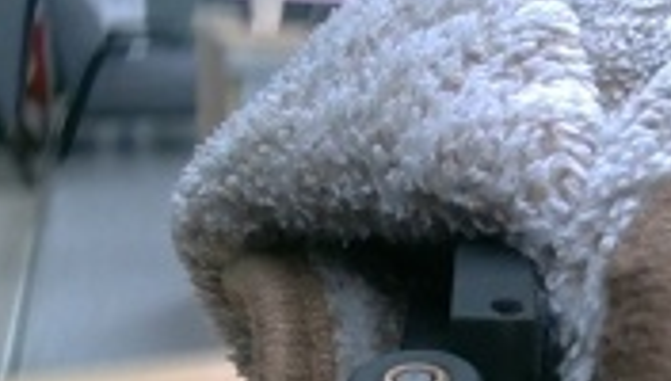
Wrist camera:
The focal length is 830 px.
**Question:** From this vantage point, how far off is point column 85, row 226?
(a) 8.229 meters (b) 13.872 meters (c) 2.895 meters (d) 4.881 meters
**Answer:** c

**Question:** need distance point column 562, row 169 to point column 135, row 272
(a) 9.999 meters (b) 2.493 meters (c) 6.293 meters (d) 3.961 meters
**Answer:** b

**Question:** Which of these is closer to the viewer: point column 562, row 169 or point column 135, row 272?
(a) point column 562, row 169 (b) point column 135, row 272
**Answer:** a

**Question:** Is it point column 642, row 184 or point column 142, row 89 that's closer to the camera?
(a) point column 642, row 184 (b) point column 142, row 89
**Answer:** a

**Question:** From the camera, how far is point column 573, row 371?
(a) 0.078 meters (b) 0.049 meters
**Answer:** a

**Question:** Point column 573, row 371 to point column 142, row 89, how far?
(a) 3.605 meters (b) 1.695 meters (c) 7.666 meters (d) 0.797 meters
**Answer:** a

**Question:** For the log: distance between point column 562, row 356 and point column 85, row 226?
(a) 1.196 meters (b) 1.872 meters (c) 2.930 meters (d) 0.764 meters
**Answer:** c

